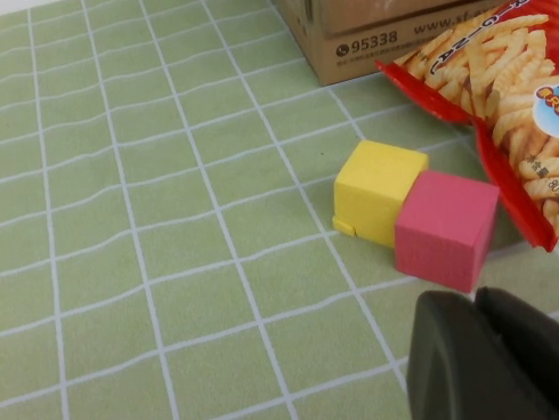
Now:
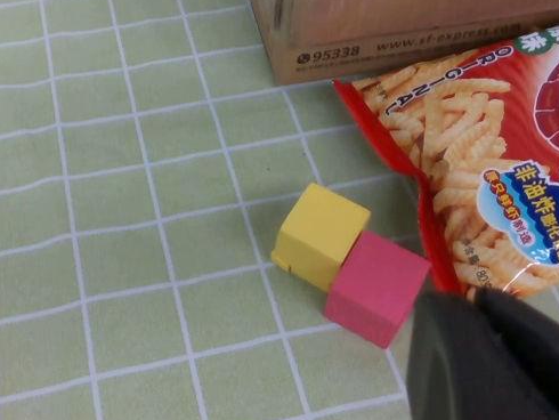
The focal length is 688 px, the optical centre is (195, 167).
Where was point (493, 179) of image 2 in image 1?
[547, 95]
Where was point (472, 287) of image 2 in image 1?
[547, 200]
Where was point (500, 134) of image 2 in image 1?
[546, 57]
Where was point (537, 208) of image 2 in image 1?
out of view
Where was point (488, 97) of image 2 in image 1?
[528, 30]
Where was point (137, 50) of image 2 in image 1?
[185, 80]
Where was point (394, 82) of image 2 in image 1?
[433, 46]
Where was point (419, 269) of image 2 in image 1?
[487, 195]
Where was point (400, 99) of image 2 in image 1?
[442, 56]
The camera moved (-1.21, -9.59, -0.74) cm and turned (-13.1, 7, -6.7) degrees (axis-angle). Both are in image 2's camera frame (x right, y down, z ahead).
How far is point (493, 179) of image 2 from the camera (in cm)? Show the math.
Same point in image 1: (547, 95)
Lens distortion: small
Without the rotation = (547, 95) rotated by (13.1, -7, 6.7) degrees = (474, -25)
Parallax in y = -25 - 179 = -204 px
Pixels from centre = -25 - 167 = -192 px
Depth = (focal length * move down - pixels from centre * move ahead) / parallax = (688 * (-9.59) - (-192) * (-0.74)) / (-204) = (-6597.92 - 142.08) / (-204) = -6740 / (-204) = 33.0 cm
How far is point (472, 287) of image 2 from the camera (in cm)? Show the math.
Same point in image 1: (547, 200)
Lens distortion: small
Without the rotation = (547, 200) rotated by (13.1, -7, 6.7) degrees = (452, 79)
Parallax in y = 79 - 287 = -208 px
Pixels from centre = 79 - 167 = -88 px
Depth = (focal length * move down - pixels from centre * move ahead) / parallax = (688 * (-9.59) - (-88) * (-0.74)) / (-208) = (-6597.92 - 65.12) / (-208) = -6663.04 / (-208) = 32.0 cm
